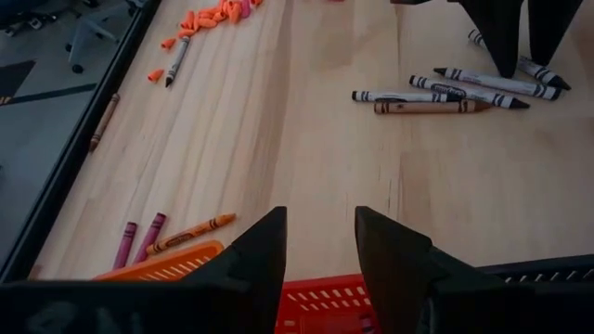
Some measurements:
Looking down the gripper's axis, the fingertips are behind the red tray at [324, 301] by 0.053m.
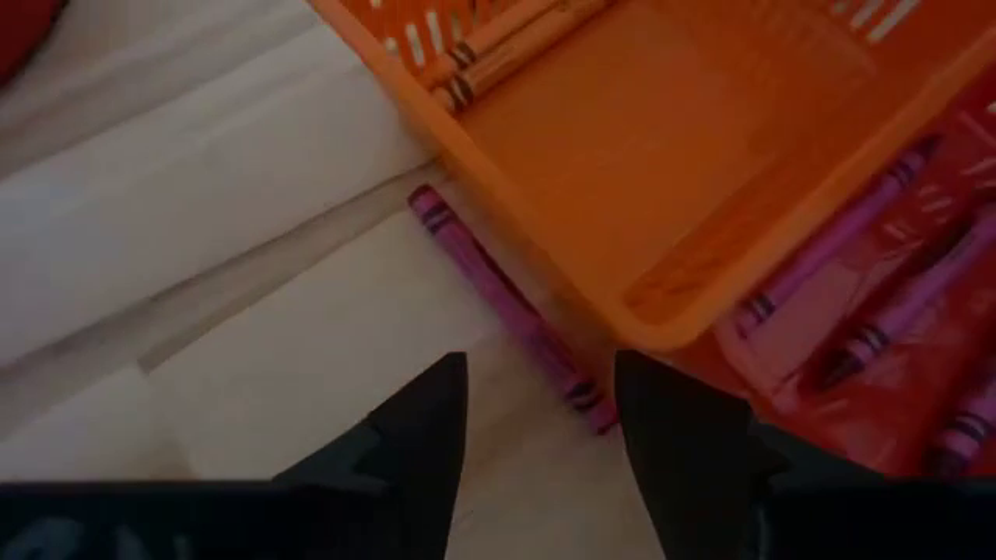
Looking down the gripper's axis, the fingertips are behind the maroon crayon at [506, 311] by 0.027m.
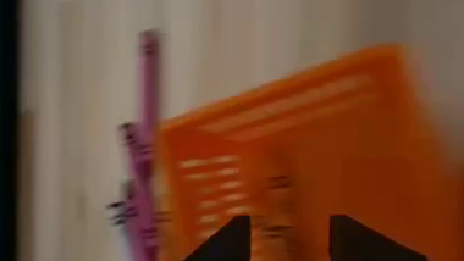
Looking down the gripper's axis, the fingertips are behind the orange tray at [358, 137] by 0.093m.
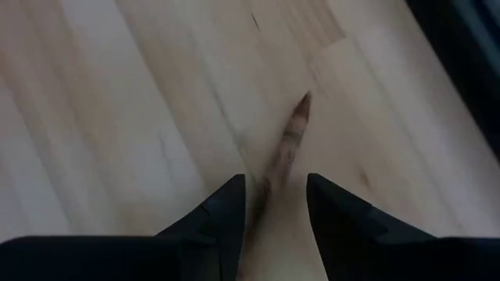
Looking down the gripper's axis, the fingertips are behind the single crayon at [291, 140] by 0.012m.
